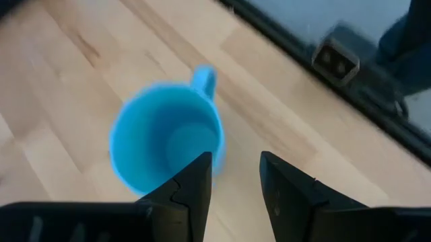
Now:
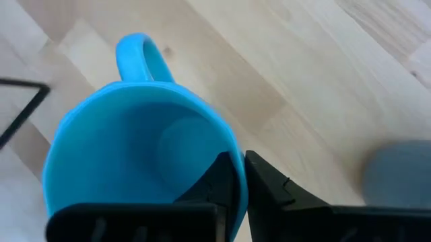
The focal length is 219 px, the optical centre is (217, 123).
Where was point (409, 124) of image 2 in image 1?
hidden
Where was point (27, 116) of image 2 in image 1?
out of view
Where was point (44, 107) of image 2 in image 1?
out of view
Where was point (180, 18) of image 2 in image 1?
hidden
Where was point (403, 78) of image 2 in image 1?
hidden
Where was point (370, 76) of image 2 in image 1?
hidden
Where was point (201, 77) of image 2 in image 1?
hidden
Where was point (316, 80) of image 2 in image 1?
[234, 186]
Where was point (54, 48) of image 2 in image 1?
[20, 144]
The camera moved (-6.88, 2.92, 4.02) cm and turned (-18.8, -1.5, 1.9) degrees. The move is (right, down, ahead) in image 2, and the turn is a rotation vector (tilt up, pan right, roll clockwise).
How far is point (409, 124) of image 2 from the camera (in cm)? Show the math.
In image 1: hidden, so can't triangulate
Estimated depth ≈ 19.6 cm
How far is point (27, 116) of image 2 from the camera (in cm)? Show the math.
In image 1: out of view, so can't triangulate
Estimated depth ≈ 27.2 cm
